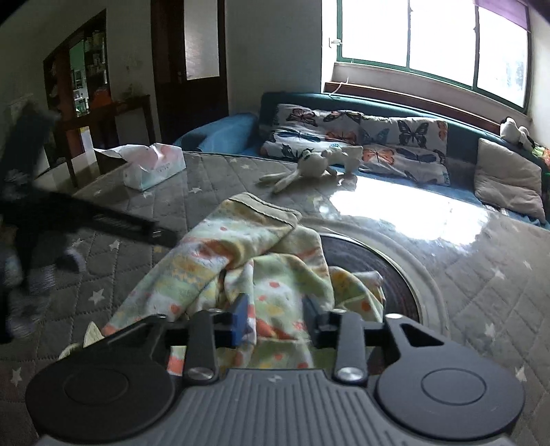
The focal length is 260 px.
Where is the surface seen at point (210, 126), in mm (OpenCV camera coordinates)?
(-393, -668, 1391)

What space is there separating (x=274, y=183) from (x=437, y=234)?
0.296 metres

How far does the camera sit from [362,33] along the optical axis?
1.729 metres

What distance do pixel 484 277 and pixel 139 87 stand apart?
2.966m

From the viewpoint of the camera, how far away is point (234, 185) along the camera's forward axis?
0.455m

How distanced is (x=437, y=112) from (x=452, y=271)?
191.2 cm

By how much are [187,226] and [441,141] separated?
1.619m

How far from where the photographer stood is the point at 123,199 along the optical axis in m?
0.432

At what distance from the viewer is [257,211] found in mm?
336

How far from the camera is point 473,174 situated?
128.4 cm

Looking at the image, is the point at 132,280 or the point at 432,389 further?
the point at 132,280

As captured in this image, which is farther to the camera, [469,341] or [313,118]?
[313,118]

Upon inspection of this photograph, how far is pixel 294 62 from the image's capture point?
1536 millimetres

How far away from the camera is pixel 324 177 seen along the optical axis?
1.597 feet

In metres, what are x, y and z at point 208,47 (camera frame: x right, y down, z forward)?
(-0.681, -1.913, 1.964)

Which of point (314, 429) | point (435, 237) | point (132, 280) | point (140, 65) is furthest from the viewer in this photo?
point (140, 65)

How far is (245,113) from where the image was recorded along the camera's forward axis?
1665mm

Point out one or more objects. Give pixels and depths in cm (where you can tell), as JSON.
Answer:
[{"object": "quilt", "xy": [184, 272], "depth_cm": 22.4}, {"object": "round mat", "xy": [426, 291], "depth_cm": 25.1}, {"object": "garment", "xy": [240, 261]}]
